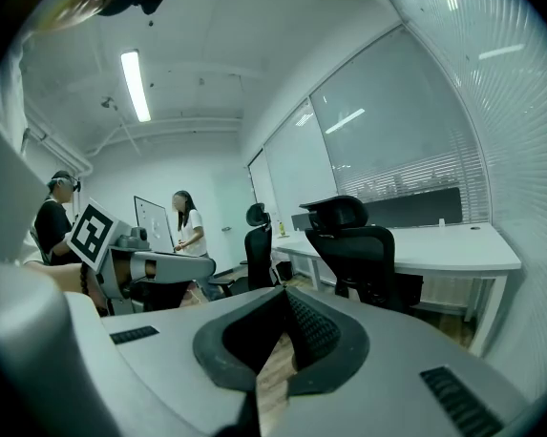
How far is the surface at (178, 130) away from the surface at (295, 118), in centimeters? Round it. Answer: 271 centimeters
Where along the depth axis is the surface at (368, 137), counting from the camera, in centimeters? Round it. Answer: 98 centimeters
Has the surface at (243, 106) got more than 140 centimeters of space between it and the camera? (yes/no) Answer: yes
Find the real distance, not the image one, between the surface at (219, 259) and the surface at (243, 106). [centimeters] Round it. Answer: 348 centimeters
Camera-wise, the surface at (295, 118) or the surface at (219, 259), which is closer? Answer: the surface at (295, 118)
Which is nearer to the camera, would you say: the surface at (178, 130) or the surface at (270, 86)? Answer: the surface at (270, 86)
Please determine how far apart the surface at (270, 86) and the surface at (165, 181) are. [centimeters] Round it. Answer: 280 centimeters
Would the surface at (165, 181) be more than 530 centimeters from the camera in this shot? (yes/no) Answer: no
